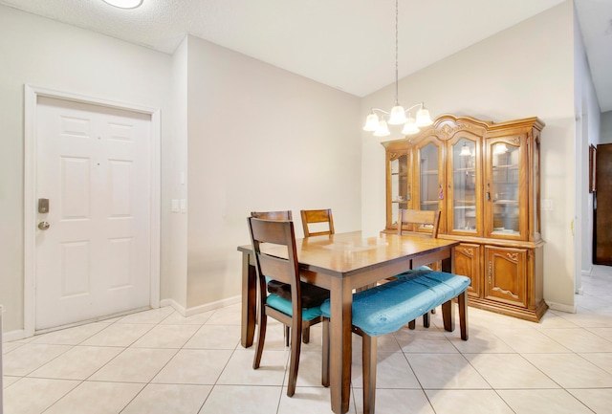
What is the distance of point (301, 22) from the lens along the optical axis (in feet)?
8.76

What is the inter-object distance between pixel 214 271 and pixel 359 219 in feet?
7.64

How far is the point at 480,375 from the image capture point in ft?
5.89

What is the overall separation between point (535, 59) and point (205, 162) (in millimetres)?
3373

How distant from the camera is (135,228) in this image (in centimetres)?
287

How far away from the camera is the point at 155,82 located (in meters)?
2.92

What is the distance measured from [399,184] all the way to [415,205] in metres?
0.37

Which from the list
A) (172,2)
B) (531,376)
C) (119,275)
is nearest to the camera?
(531,376)

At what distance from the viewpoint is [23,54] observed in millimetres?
2293

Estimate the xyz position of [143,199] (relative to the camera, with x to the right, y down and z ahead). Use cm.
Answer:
(-163, -8, 292)

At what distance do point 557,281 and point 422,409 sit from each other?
2218mm

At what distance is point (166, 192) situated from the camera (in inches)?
118

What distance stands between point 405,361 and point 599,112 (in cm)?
603

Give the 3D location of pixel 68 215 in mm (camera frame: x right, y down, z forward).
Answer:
(-2069, 75, 2523)

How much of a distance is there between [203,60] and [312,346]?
274 centimetres

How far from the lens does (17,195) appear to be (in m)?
2.29

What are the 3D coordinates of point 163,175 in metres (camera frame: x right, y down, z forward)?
(-1.46, -0.32, 2.98)

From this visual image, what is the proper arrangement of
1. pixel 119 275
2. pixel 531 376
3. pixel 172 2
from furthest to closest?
pixel 119 275, pixel 172 2, pixel 531 376

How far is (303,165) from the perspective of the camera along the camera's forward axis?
12.0 feet

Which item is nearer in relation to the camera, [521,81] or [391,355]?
[391,355]

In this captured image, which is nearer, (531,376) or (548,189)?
(531,376)

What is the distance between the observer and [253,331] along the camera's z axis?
213 cm

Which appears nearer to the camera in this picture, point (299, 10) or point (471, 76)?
point (299, 10)
